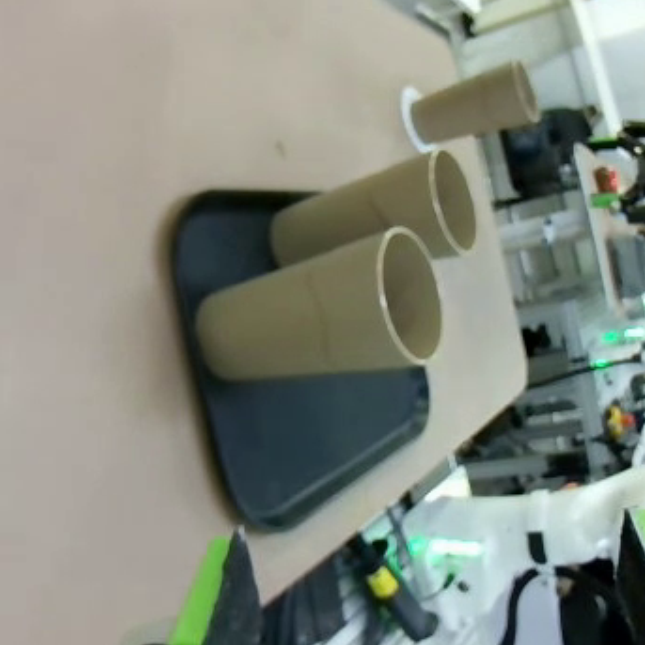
Teleop here, how wide is the tan cup near (356, 307) so I can set the jaws? (in meters) Number only. 0.07
